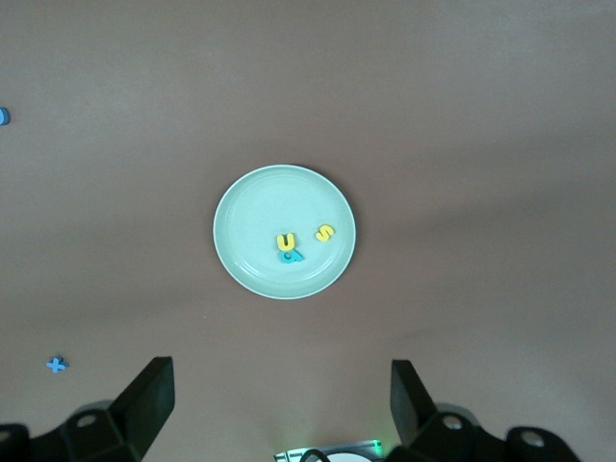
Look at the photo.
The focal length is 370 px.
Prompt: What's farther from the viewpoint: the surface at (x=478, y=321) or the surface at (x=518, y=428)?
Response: the surface at (x=478, y=321)

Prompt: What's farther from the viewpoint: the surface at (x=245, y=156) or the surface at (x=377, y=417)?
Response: the surface at (x=377, y=417)

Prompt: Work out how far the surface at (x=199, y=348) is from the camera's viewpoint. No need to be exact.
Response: 24 inches

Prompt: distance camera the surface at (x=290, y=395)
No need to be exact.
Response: 25 inches

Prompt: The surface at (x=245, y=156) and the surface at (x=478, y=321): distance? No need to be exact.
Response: 17 inches

